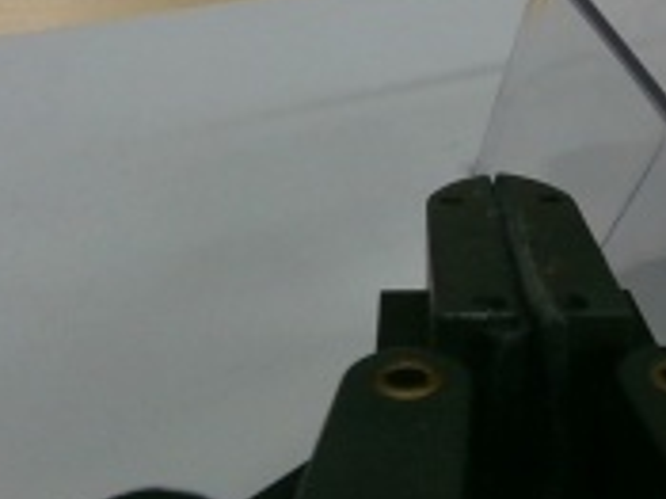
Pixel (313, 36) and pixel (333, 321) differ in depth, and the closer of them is pixel (333, 321).
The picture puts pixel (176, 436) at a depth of 16.2 centimeters.
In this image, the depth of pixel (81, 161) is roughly 19.6 centimeters.
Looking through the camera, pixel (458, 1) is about 24.0 centimeters away.
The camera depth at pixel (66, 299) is 17.7 centimeters.
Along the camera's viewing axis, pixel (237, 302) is 17.9 centimeters out.
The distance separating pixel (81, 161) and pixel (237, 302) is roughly 5.2 centimeters.
